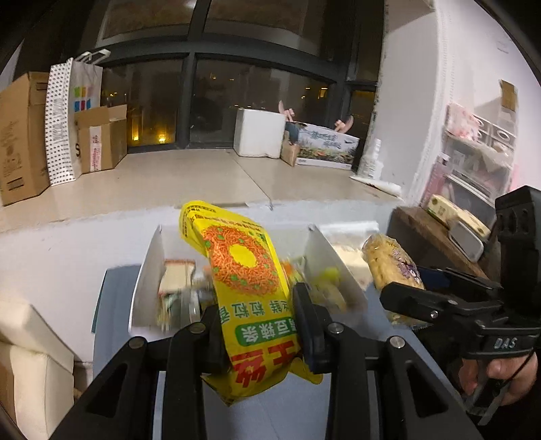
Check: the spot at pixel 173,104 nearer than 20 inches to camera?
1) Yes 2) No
2
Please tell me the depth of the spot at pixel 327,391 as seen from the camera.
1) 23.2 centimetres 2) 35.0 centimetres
1
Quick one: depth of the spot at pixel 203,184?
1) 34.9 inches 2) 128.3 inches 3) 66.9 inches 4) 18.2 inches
4
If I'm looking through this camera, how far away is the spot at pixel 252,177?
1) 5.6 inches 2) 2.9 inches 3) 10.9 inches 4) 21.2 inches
4
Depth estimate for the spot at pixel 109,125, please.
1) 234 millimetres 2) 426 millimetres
2
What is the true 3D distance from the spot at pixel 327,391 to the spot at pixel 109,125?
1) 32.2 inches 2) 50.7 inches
1
